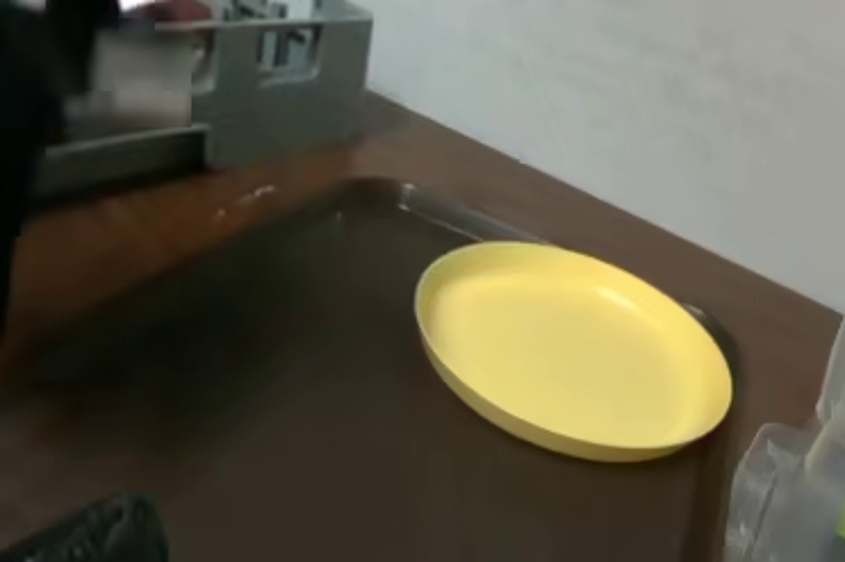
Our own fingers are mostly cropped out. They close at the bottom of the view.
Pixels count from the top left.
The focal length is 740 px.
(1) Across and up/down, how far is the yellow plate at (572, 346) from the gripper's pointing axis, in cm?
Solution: Right: 3.3 centimeters, down: 14.4 centimeters.
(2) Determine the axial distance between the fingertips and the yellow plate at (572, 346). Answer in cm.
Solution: 30.5 centimeters.
